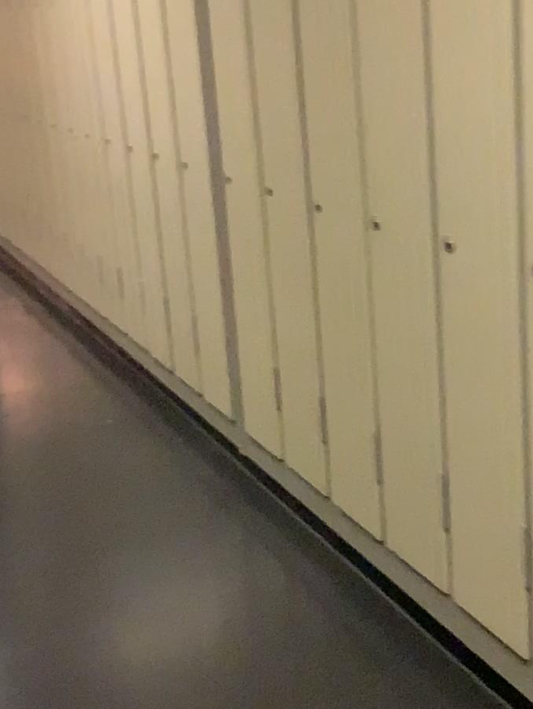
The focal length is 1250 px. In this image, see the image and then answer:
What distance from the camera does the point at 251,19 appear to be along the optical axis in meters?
3.19

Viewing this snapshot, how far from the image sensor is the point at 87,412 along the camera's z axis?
4611 mm

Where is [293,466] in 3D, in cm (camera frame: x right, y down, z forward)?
(8, 31, 350)

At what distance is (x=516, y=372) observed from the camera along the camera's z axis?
2254mm

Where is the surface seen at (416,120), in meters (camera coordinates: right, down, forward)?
(0.30, -0.46, 2.44)

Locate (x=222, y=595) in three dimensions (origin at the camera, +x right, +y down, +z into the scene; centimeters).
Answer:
(-11, 60, 316)

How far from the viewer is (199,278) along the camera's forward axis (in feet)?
13.0

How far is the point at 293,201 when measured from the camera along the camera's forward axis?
3.14 metres

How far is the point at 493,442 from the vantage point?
2.38 meters

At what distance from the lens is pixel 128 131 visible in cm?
438

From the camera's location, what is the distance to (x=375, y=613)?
9.81 ft

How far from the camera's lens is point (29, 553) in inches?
137
